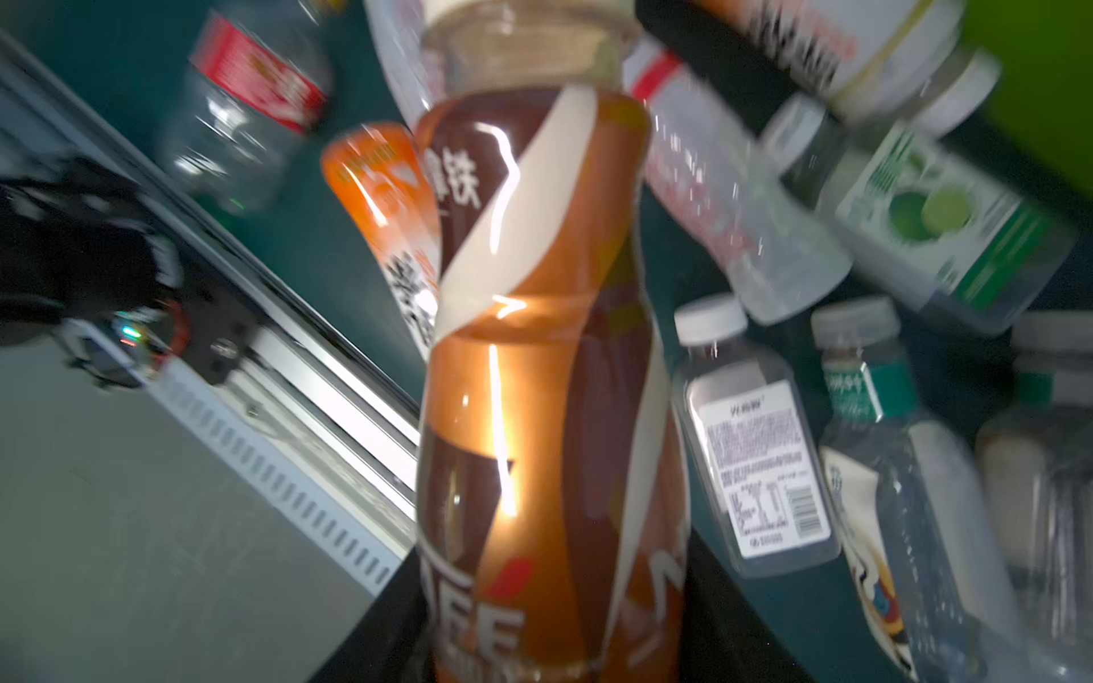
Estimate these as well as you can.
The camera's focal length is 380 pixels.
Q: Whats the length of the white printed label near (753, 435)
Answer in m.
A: about 0.092 metres
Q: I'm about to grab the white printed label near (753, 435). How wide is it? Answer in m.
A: about 0.054 metres
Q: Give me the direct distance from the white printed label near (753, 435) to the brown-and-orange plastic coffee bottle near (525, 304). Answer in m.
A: about 0.214 metres
